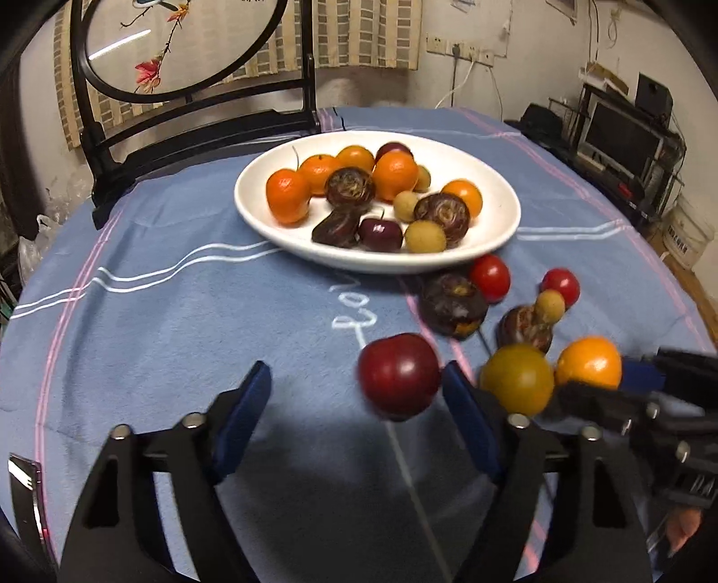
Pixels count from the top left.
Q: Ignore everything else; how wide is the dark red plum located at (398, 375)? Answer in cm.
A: ~3.6 centimeters
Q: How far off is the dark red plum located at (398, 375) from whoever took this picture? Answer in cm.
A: ~10.8 centimeters
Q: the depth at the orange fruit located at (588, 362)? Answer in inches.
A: ~3.5 inches
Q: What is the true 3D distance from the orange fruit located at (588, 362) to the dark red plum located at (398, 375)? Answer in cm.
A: ~8.9 centimeters
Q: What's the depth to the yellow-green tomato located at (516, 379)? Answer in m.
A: ~0.104 meters
